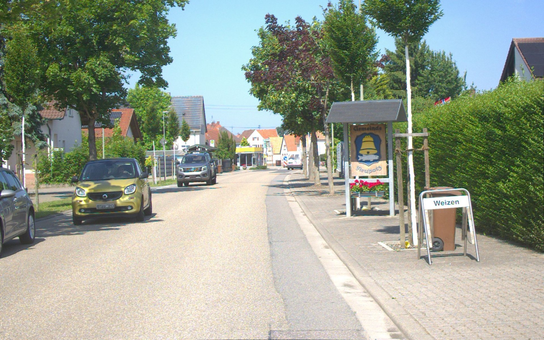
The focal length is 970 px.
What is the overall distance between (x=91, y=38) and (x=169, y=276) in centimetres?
2738

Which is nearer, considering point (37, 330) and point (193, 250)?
point (37, 330)

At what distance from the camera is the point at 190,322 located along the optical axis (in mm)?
8877

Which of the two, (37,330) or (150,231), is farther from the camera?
(150,231)

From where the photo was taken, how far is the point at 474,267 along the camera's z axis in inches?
489

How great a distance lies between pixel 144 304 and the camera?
32.8 feet

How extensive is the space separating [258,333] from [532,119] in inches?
272

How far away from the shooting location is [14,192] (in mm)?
16035

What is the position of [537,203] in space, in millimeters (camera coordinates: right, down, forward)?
(3807, 527, 13802)

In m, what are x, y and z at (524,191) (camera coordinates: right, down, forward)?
(3.76, 0.36, 14.38)

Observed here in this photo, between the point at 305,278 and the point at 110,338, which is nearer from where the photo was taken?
the point at 110,338

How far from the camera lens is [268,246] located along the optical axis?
16.3 m

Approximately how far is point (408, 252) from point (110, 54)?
27810 mm

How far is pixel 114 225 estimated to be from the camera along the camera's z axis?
2206 cm

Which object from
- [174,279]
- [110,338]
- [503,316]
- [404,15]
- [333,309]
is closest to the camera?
[110,338]

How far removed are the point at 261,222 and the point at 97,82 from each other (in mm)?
18043

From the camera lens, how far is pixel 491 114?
1624cm

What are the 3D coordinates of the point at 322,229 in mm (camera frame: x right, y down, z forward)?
(1083, 1291, 20124)

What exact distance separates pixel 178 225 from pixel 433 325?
13106 mm

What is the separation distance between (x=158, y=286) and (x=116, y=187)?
38.3 ft

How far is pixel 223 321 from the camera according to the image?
29.3ft

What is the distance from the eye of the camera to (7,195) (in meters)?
15.9

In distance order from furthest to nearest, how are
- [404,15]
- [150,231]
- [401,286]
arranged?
[150,231], [404,15], [401,286]
